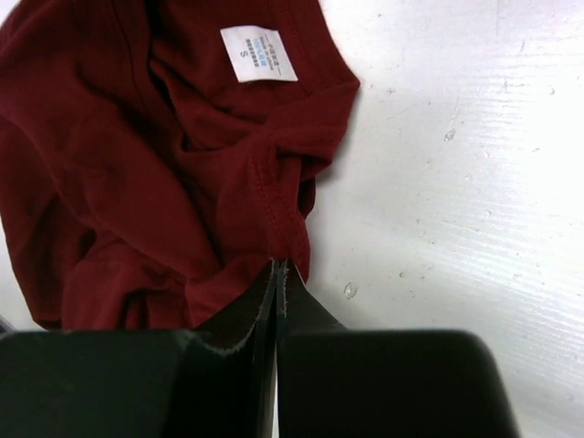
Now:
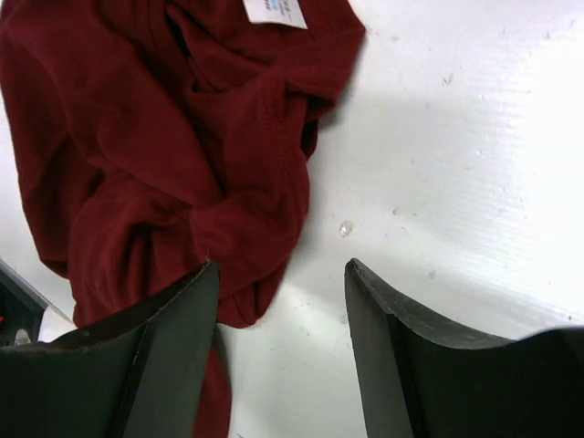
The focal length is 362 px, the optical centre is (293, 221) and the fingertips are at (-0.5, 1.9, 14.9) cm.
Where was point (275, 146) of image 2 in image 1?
[270, 214]
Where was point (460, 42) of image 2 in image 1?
[459, 95]
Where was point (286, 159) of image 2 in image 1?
[282, 227]
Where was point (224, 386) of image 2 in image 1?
out of view
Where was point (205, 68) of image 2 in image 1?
[194, 127]
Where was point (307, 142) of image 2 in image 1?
[305, 201]
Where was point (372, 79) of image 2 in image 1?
[370, 133]
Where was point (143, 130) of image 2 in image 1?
[133, 193]
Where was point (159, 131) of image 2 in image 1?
[149, 194]
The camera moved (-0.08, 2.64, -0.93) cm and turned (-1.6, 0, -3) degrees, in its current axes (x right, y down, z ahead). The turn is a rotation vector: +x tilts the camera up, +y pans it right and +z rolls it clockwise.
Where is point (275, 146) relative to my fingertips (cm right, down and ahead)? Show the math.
In image 1: (270, 214)
Lens distortion: small
Without the rotation = (270, 214) rotated by (1.6, 0, 3) degrees = (271, 203)
Shift in y = 203 − 146 = 57 px
Pixels from centre = 203 − 221 = -18 px
Depth = (focal length × move down − pixels from centre × move ahead) / shift = (362 × 2.64 − (-18) × (-0.93)) / 57 = (955.68 − 16.74) / 57 = 938.94 / 57 = 16.5 cm
Right of the camera = (x − centre x) × depth / focal length = (275 − 293) × 16.5 / 362 = -0.8 cm
Down from the camera = (y − centre y) × depth / focal length = (146 − 221) × 16.5 / 362 = -3.4 cm
Offset = (right, down, depth) − fingertips = (-0.8, -3.4, 16.5) − (-0.5, 1.9, 14.9) = (-0.3, -5.3, 1.6) cm
If I closed now, would that point be between the fingertips? no
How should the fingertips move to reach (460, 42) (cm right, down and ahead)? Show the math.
In image 1: (459, 95)
Lens distortion: small
Without the rotation = (459, 95) rotated by (1.6, 0, 3) degrees = (467, 93)
Shift in y = 93 − 42 = 51 px
Pixels from centre = 93 − 221 = -128 px
Depth = (focal length × move down − pixels from centre × move ahead) / shift = (362 × 2.64 − (-128) × (-0.93)) / 51 = (955.68 − 119.04) / 51 = 836.64 / 51 = 16.4 cm
Right of the camera ≈ 7.7 cm
Down from the camera ≈ -8.2 cm
Offset = (right, down, depth) − fingertips = (7.7, -8.2, 16.4) − (-0.5, 1.9, 14.9) = (8.2, -10.1, 1.5) cm
If I closed now, would that point be between the fingertips? no
